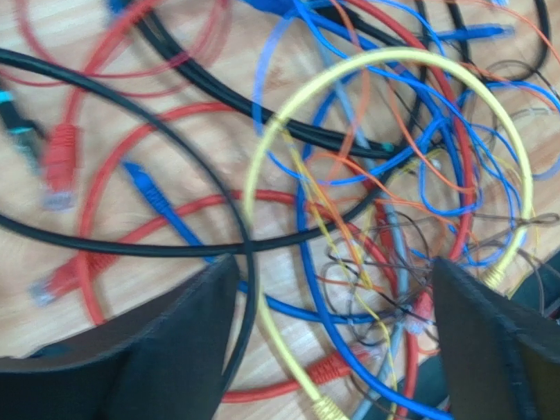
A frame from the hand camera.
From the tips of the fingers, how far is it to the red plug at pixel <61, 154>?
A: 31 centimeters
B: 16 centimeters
B

